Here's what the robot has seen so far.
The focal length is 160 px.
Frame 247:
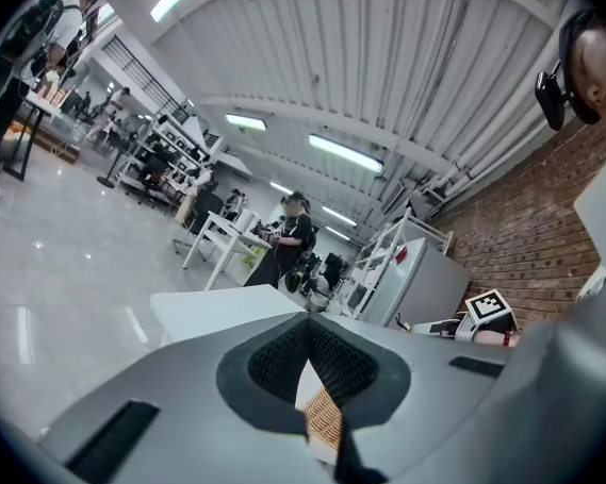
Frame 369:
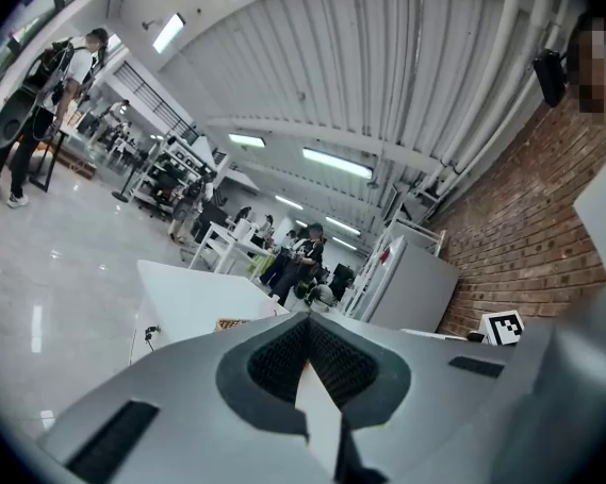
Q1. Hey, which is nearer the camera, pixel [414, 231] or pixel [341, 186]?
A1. Pixel [414, 231]

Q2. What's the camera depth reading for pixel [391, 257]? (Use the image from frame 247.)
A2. Roughly 156 centimetres

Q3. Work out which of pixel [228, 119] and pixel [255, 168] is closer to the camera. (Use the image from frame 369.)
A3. Pixel [228, 119]

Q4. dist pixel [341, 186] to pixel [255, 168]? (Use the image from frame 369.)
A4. Roughly 271 centimetres

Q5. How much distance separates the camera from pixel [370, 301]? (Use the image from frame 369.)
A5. Roughly 109 centimetres

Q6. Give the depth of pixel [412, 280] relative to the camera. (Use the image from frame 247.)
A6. Roughly 102 centimetres

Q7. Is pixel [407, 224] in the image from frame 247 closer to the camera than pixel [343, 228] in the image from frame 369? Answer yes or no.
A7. Yes

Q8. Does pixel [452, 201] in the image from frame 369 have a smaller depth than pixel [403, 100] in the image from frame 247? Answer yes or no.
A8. No

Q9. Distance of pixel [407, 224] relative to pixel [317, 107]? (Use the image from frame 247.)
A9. Roughly 213 centimetres

